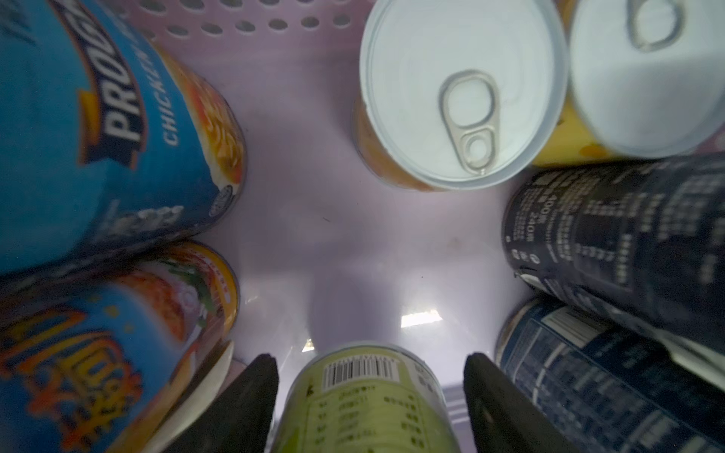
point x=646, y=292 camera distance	88 millimeters
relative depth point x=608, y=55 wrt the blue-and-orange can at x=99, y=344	23 millimeters
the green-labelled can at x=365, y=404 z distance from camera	66 millimeters
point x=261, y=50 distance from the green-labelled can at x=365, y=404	157 millimeters
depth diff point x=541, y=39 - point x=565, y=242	-31 millimeters
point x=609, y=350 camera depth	118 millimeters
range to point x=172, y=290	95 millimeters
